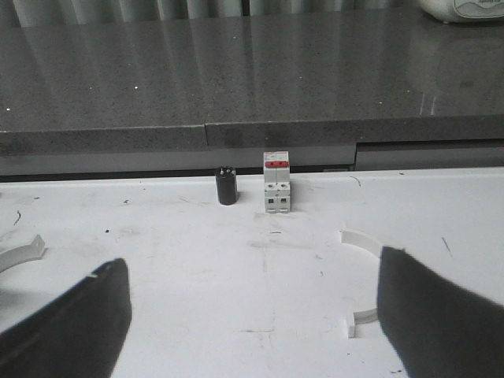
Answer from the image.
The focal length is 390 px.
<question>In this image, is the breaker @ column 277, row 167 narrower than 2 cm? True or false?</question>
<answer>False</answer>
<question>Give me a length estimate for the breaker @ column 277, row 167. (Unit: cm) Round it.</question>
<answer>Around 8 cm</answer>
<question>Quick one: depth of the breaker @ column 277, row 167? (Unit: cm) Round it.</question>
<answer>Around 52 cm</answer>
